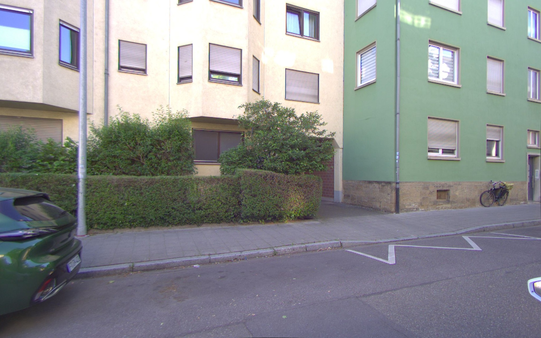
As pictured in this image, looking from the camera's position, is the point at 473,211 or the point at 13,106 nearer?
the point at 13,106

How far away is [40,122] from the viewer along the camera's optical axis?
28.3 ft

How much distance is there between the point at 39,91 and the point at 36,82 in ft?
0.85

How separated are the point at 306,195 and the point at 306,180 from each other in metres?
0.45

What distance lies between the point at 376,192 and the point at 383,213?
147 centimetres

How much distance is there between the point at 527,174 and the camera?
14503mm

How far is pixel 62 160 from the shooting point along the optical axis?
714 centimetres

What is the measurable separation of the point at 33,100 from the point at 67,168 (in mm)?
2385

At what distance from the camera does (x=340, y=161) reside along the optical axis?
42.8 feet

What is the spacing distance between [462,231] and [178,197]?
798cm

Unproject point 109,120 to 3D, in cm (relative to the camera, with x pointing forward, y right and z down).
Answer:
(917, -538, -160)

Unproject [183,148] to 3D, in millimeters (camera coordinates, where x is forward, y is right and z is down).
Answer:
(8664, -2775, -692)

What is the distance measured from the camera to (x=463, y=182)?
39.2 ft

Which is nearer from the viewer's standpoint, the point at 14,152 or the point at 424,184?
the point at 14,152

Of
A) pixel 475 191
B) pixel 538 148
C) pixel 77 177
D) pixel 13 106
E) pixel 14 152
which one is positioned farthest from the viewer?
pixel 538 148

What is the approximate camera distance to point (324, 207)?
35.3ft

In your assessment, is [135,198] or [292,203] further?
[292,203]

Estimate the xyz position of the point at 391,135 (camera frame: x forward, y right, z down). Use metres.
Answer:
(10.34, 4.44, -1.27)

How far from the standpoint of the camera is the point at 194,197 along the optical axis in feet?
23.7

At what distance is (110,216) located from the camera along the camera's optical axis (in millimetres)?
6651

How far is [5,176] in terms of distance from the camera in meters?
5.71

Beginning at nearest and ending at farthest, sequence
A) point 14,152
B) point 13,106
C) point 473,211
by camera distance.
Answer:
point 14,152 < point 13,106 < point 473,211

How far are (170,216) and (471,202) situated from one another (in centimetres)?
1248
